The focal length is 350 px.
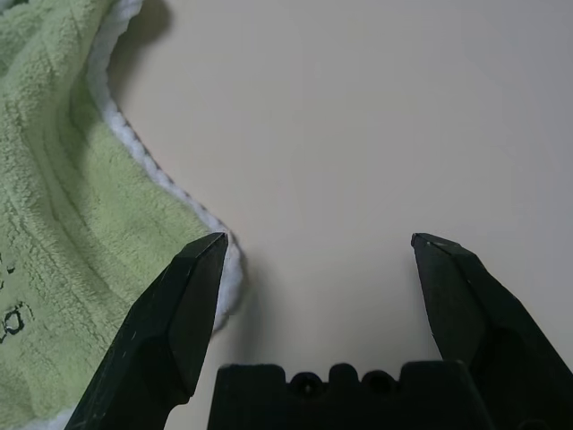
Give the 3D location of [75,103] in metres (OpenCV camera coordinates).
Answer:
(-0.095, -0.052, 0.160)

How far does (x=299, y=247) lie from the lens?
15.4 centimetres

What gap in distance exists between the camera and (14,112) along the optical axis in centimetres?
13.4

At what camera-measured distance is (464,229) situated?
0.538 feet

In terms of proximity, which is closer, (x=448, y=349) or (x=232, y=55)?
(x=448, y=349)

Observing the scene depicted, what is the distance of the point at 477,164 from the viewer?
17.7 centimetres

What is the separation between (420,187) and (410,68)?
7.3 cm

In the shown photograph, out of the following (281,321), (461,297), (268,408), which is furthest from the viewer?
(281,321)

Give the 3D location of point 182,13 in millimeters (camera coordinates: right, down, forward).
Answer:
(-55, -111, 191)

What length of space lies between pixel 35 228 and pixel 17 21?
10.0 cm

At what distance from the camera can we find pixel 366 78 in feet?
0.62

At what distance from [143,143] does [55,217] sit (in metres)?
0.05

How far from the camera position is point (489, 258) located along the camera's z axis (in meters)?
0.16

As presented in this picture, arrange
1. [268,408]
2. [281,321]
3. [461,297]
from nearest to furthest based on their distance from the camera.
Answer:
1. [268,408]
2. [461,297]
3. [281,321]

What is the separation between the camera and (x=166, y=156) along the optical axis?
16.2cm

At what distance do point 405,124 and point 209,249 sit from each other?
0.13 metres

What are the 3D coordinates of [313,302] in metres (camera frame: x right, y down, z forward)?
(0.013, 0.036, 0.147)

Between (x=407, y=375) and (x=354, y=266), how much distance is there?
0.09 m

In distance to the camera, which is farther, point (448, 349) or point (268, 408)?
point (448, 349)

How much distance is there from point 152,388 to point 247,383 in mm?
26

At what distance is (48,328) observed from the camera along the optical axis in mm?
134

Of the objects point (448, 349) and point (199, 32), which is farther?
point (199, 32)

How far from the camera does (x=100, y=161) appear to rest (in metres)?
0.16
